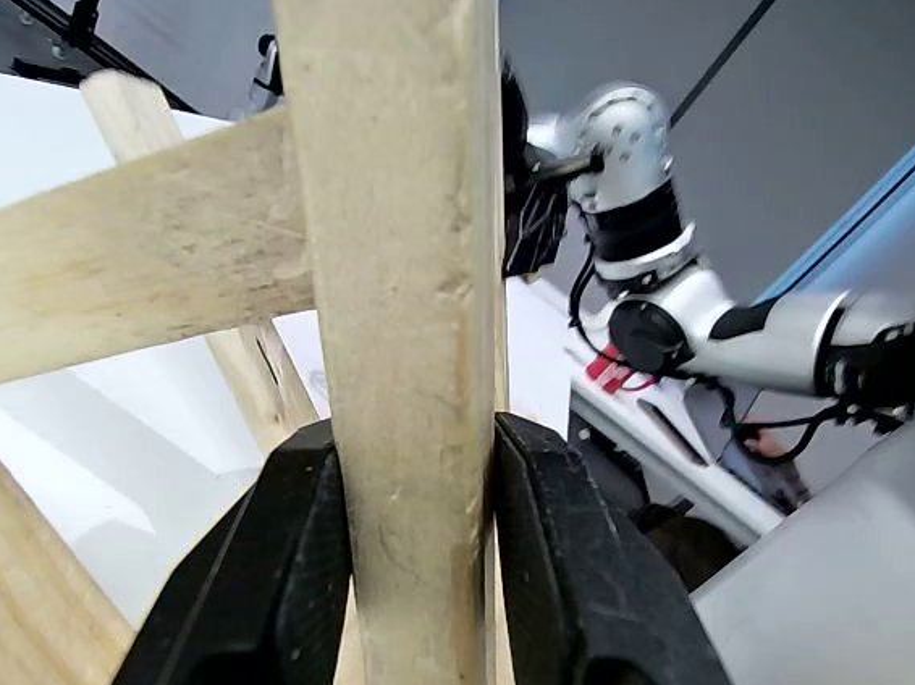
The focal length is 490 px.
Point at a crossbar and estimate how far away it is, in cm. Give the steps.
Position in the image: (115, 267)
Opposite edges: (85, 180), (126, 351)
Size in the image = sqrt((126 - 85)^2 + (351 - 180)^2) = 176 px
Real size: about 3.1 cm
Depth = focal length * real size / size in the image = 490 * 3.1 / 176 = 8.6 cm
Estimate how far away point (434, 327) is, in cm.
6.6
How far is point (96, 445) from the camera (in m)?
0.249
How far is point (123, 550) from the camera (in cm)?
22.0
